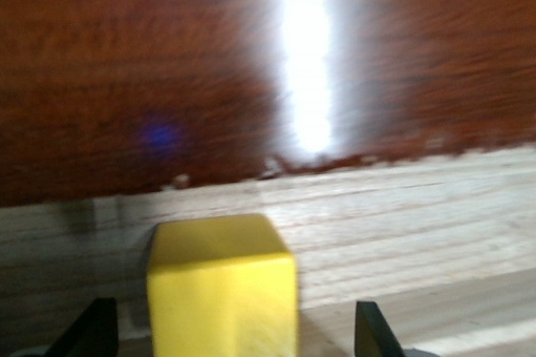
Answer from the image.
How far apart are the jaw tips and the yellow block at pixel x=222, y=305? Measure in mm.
32
